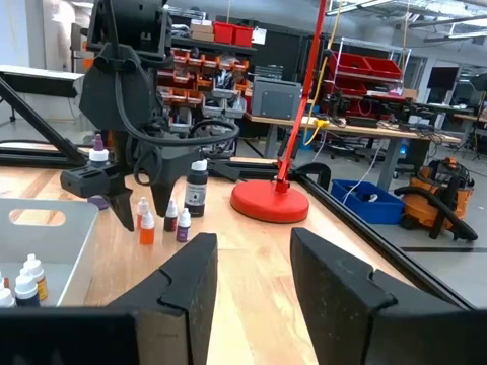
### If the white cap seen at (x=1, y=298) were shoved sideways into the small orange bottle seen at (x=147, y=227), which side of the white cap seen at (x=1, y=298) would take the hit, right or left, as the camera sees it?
right

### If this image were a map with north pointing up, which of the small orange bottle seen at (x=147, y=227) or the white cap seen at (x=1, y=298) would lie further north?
the small orange bottle

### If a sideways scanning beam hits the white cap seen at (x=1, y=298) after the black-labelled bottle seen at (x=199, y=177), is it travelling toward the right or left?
left

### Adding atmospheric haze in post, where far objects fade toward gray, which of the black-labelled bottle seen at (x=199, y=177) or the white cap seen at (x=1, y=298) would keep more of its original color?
the white cap

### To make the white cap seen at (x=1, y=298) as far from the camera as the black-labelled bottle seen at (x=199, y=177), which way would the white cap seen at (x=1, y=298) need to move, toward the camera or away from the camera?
away from the camera

